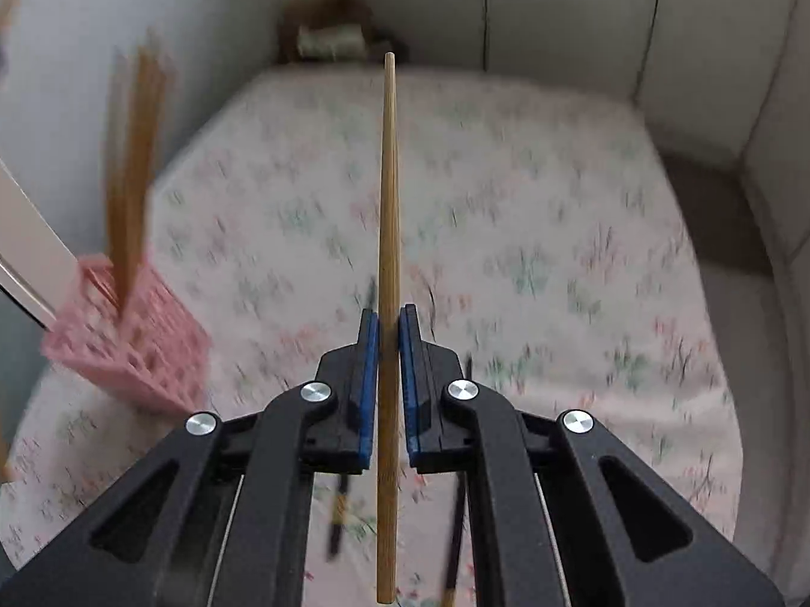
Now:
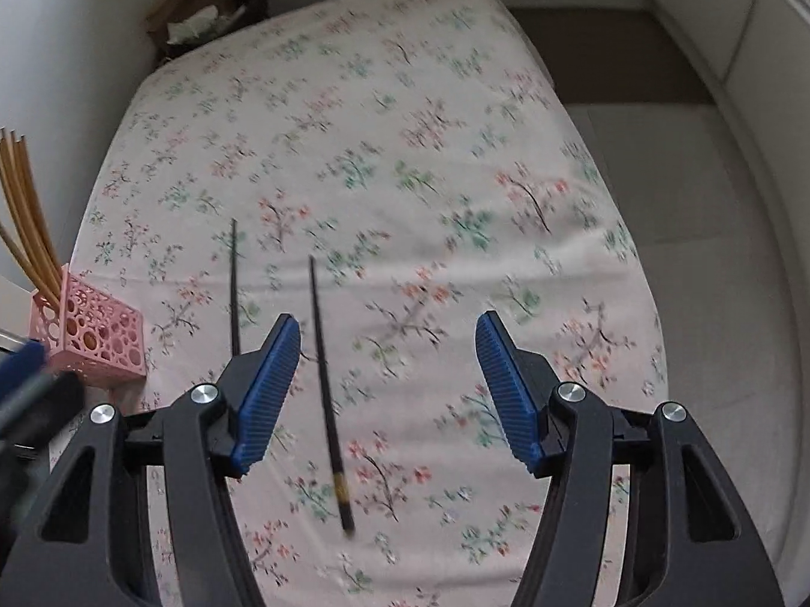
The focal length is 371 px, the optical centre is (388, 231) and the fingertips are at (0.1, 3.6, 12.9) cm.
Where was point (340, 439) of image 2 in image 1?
[461, 555]
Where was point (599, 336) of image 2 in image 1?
[705, 482]
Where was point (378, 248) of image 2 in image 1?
[542, 366]
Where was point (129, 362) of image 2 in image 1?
[188, 398]
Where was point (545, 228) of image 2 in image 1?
[683, 382]
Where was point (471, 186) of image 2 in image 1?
[632, 326]
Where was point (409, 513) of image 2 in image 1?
out of view
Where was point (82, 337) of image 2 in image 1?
[144, 355]
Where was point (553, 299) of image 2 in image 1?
[681, 447]
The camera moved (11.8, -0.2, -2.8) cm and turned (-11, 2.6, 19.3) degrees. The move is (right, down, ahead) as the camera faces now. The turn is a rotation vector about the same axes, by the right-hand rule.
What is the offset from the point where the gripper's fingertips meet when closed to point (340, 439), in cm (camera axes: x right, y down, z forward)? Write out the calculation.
Same point in image 1: (461, 555)
Lens distortion: too large to triangulate
Estimated depth ≈ 20.8 cm
Right of the camera ≈ -3.1 cm
Down from the camera ≈ 13.3 cm
Offset = (right, down, depth) − fingertips = (-3.1, 13.3, 20.8) − (0.1, 3.6, 12.9) = (-3.2, 9.7, 7.9) cm
Would closing now pinch that exact spot? no
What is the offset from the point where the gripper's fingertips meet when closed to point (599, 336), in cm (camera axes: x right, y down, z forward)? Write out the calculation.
Same point in image 1: (705, 482)
Lens distortion: too large to triangulate
Estimated depth ≈ 19.5 cm
Right of the camera ≈ 13.0 cm
Down from the camera ≈ 6.5 cm
Offset = (right, down, depth) − fingertips = (13.0, 6.5, 19.5) − (0.1, 3.6, 12.9) = (12.9, 2.9, 6.6) cm
Would closing now pinch that exact spot? no
